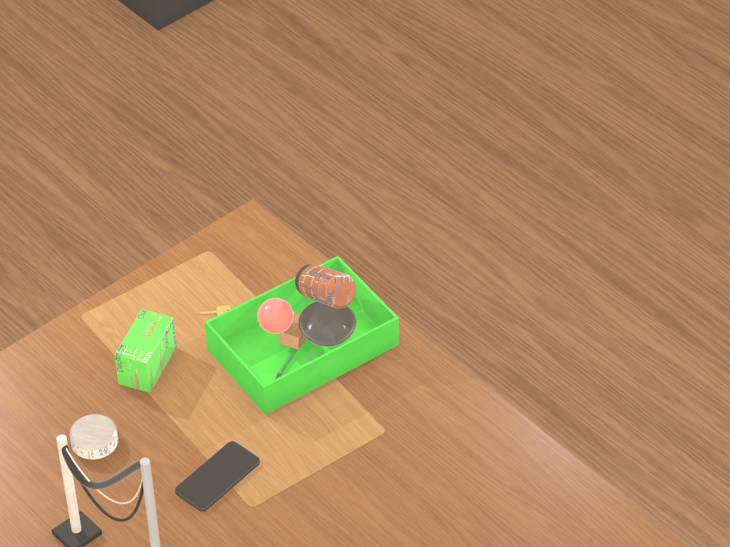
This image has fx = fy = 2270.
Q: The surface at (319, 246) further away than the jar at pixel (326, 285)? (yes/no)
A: yes
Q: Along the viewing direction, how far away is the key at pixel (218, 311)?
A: about 4.33 m
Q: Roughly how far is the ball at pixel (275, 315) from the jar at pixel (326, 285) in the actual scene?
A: about 0.11 m
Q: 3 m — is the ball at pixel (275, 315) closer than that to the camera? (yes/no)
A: no
